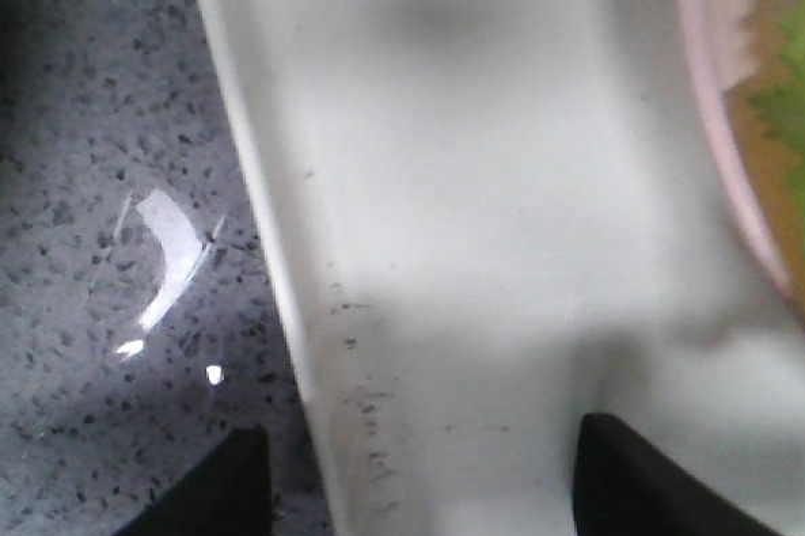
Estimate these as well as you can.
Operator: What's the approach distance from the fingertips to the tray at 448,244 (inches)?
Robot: 0.7 in
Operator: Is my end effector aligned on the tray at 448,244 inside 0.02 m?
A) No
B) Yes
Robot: A
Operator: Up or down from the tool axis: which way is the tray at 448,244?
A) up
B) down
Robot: A
